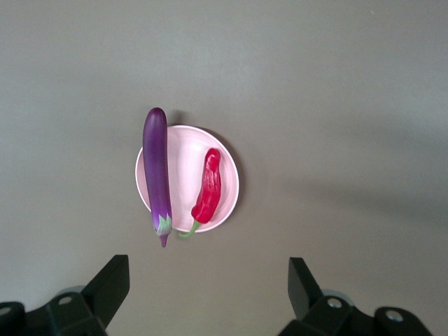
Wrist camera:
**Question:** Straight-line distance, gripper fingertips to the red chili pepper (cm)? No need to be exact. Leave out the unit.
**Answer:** 30

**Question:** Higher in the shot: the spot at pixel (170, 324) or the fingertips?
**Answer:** The fingertips.

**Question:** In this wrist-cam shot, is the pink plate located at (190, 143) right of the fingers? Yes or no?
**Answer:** No.

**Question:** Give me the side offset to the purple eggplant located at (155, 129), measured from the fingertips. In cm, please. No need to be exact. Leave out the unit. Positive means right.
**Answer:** -10

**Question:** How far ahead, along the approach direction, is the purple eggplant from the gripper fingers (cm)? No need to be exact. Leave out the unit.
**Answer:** 27

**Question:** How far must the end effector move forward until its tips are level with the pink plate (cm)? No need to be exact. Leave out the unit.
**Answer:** 33

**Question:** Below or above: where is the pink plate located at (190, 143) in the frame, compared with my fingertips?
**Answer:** Above.

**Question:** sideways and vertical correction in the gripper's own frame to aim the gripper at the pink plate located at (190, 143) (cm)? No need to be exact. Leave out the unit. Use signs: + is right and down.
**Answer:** (-5, -8)

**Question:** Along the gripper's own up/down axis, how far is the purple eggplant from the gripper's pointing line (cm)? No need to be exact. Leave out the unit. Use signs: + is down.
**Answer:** -10

